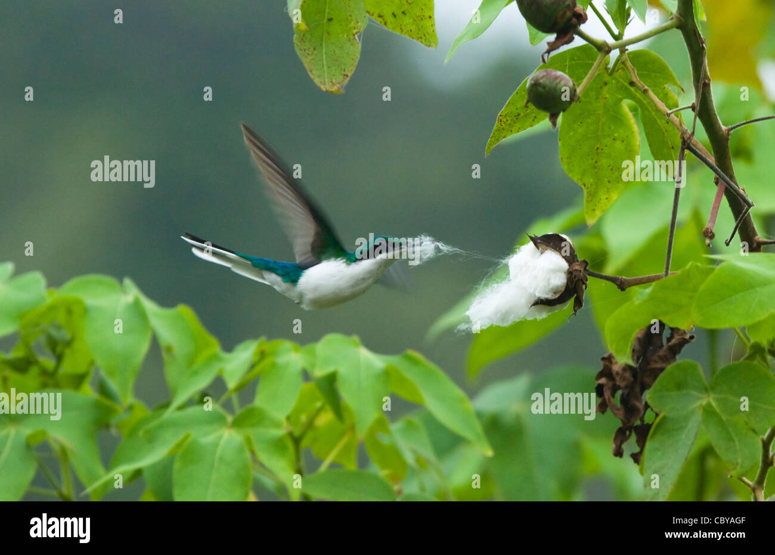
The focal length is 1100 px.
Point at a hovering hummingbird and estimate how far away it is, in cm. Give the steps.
Pixel: (310, 245)
Opposite edges: (186, 233), (406, 288)
Size in the image = √((406 − 186)² + (288 − 233)²) = 227 px
Physical size ≈ 11.4 cm
Depth = focal length × physical size / size in the image = 1100 × 11.4 / 227 = 55.2 cm
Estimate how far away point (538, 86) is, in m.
0.416
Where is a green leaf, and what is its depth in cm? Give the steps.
Pixel: (160, 438)
Opposite edges: (84, 481), (219, 407)
Size in the image = √((219 − 84)² + (481 − 407)²) = 154 px
Physical size ≈ 8.5 cm
Depth = focal length × physical size / size in the image = 1100 × 8.5 / 154 = 60.7 cm
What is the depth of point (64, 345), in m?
0.699
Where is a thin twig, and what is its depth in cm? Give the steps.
Pixel: (674, 210)
Opposite edges: (666, 275), (682, 142)
Size in the image = √((682 − 666)² + (275 − 142)²) = 134 px
Physical size ≈ 5.6 cm
Depth = focal length × physical size / size in the image = 1100 × 5.6 / 134 = 46.0 cm
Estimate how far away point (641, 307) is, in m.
0.460
